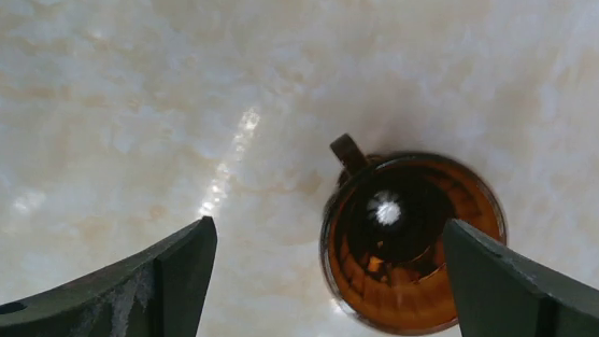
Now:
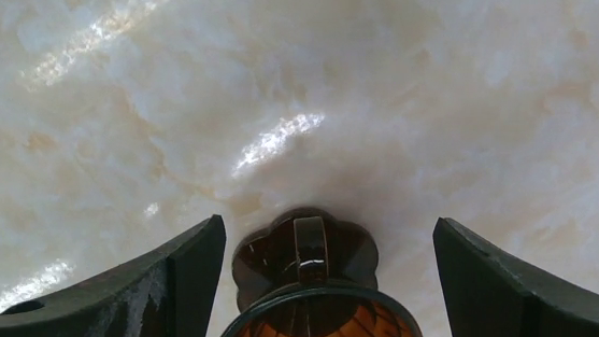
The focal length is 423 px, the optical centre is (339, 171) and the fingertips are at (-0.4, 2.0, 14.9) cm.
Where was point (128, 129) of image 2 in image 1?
[205, 170]
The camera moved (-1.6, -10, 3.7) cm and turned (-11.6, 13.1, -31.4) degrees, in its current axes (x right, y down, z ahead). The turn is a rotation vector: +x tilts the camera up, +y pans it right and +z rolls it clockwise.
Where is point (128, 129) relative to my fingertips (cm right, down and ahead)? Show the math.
Match in image 1: (205, 170)
Lens distortion: small
Corrected for the turn = (205, 170) rotated by (11.6, -13.1, 31.4) degrees = (134, -27)
Shift in y = -27 - 129 = -156 px
Pixels from centre = -27 - 171 = -198 px
Depth = (focal length * move down - pixels from centre * move ahead) / shift = (423 * (-10) - (-198) * 3.7) / (-156) = (-4230 - (-732.6)) / (-156) = -3497.4 / (-156) = 22.4 cm
Right of the camera = (x - centre x) * depth / focal length = (128 - 339) * 22.4 / 423 = -11.2 cm
Down from the camera = (y - centre y) * depth / focal length = (129 - 171) * 22.4 / 423 = -2.2 cm
From the fingertips = (right, down, depth) - fingertips = (-11.2, -2.2, 22.4) - (-0.4, 2.0, 14.9) = (-10.8, -4.2, 7.5) cm
Would the fingertips close on that exact spot? no
